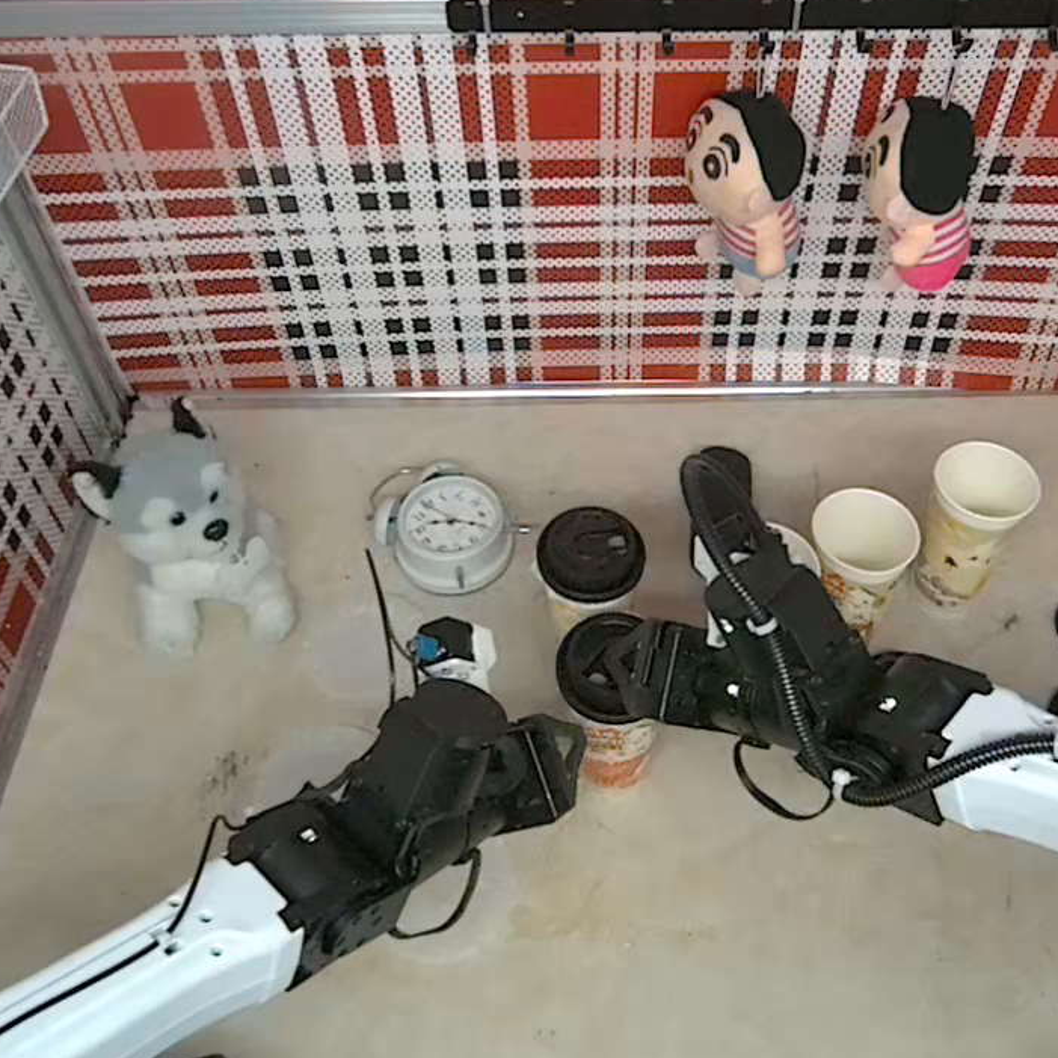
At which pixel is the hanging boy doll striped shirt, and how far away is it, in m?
(749, 154), 0.926 m
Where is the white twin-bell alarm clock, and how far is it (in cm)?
(444, 530), 107.1 cm
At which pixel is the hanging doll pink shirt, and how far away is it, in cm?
(919, 174), 95.9 cm
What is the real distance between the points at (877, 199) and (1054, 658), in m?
0.452
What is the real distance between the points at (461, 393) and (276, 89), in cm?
41.9
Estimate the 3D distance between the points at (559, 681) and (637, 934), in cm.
21.9
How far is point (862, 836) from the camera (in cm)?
90.9
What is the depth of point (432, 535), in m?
1.067
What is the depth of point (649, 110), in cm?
102.4
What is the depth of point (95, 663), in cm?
103.2
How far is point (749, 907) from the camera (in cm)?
88.0
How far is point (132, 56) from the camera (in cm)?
95.5
